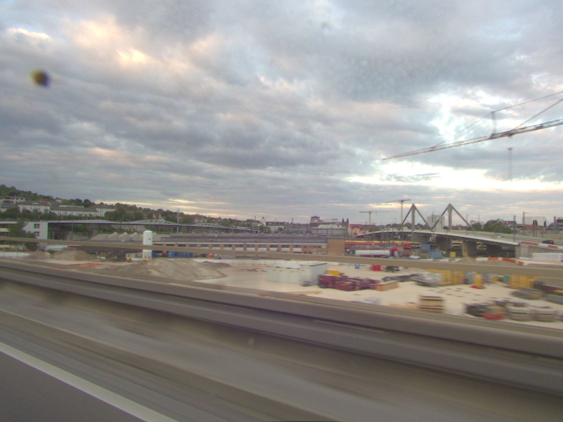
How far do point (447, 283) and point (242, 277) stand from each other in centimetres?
3791

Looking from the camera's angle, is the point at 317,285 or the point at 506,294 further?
the point at 317,285

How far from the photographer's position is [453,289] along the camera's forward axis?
5066cm

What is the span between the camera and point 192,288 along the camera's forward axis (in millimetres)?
52812

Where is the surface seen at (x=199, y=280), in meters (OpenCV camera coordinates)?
(-14.46, 11.92, 61.90)

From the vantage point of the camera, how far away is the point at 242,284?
204ft

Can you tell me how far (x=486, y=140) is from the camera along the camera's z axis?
73.7 metres

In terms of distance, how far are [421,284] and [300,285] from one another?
2026 centimetres

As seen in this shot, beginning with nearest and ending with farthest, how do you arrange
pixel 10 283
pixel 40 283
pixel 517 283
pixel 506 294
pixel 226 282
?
1. pixel 40 283
2. pixel 10 283
3. pixel 506 294
4. pixel 517 283
5. pixel 226 282

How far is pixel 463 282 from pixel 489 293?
7298mm

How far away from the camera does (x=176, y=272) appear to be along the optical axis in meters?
63.5

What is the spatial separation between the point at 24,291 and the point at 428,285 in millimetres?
54129

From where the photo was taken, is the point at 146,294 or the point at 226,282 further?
the point at 226,282

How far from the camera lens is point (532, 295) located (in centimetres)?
4240

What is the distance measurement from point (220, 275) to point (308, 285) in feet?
65.2

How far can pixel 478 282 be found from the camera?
168ft

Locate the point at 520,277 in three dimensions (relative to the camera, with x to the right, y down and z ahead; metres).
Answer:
(36.18, 9.65, 50.00)

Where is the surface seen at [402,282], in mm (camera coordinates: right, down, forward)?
(20516, 11738, 57354)

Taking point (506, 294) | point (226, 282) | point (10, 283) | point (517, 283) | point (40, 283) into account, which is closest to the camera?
point (40, 283)

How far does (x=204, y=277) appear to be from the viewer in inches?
2633

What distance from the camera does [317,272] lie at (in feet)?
205

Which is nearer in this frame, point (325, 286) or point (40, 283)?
point (40, 283)

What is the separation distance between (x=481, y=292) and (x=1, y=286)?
177 ft
